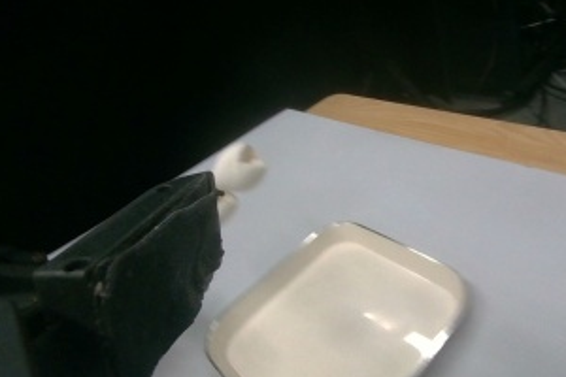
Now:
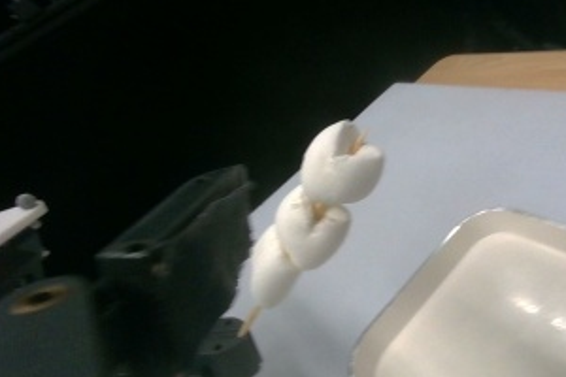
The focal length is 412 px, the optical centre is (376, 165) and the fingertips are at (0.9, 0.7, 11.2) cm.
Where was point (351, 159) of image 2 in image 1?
[247, 165]
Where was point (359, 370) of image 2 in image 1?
[214, 342]
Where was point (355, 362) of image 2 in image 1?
[212, 335]
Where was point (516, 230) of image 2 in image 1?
[359, 241]
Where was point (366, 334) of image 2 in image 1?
[226, 313]
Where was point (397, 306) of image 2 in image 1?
[256, 292]
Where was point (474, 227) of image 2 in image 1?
[327, 235]
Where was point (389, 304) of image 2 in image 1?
[249, 291]
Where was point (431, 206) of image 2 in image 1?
[297, 215]
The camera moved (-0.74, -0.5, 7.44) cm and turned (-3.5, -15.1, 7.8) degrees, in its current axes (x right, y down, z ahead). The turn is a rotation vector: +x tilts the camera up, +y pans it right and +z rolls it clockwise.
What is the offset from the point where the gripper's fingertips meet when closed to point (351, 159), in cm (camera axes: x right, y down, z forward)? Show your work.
Same point in image 1: (247, 165)
Lens distortion: small
Corrected for the turn = (247, 165) rotated by (3.5, 15.1, -7.8) degrees = (359, 150)
Disparity in y = 150 − 159 = -9 px, too small to triangulate
Depth by eye ≈ 12.6 cm
Right of the camera = (x − centre x) × depth / focal length = (351 − 376) × 12.6 / 412 = -0.8 cm
Down from the camera = (y − centre y) × depth / focal length = (159 − 165) × 12.6 / 412 = -0.2 cm
Offset = (right, down, depth) − fingertips = (-0.8, -0.2, 12.6) − (0.9, 0.7, 11.2) = (-1.7, -0.9, 1.4) cm
Between the fingers? no
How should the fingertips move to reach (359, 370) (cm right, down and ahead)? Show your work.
Same point in image 1: (214, 342)
Lens distortion: small
Corrected for the turn = (214, 342) rotated by (3.5, 15.1, -7.8) degrees = (353, 315)
Disparity in y = 315 − 370 = -55 px
Pixels from centre = 315 − 165 = 150 px
Depth = (focal length × move down − pixels from centre × move ahead) / disparity = (412 × (-0.5) − 150 × 7.44) / (-55) = (-206 − 1116) / (-55) = -1322 / (-55) = 24.0 cm
Right of the camera ≈ -1.0 cm
Down from the camera ≈ 12.1 cm
Offset = (right, down, depth) − fingertips = (-1.0, 12.1, 24.0) − (0.9, 0.7, 11.2) = (-1.9, 11.4, 12.8) cm
Between the fingers? no
